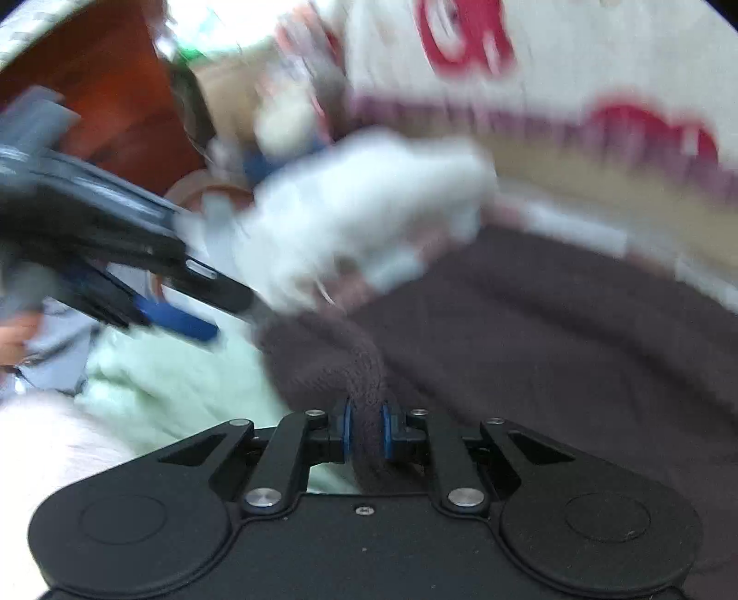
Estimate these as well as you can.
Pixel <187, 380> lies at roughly 0.275m from the camera.
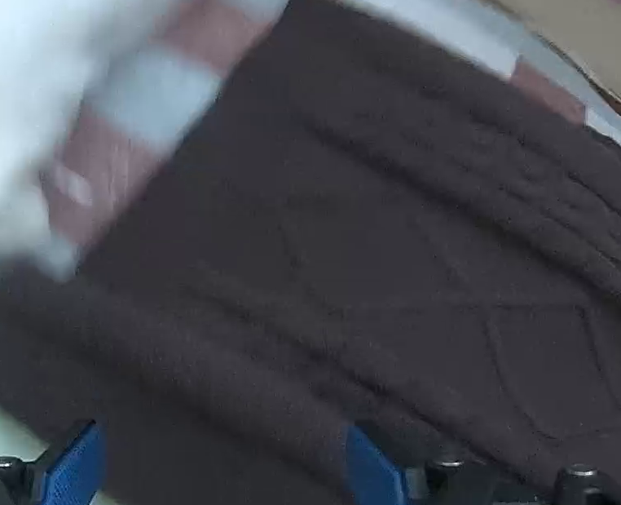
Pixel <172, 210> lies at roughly 0.268m from the camera.
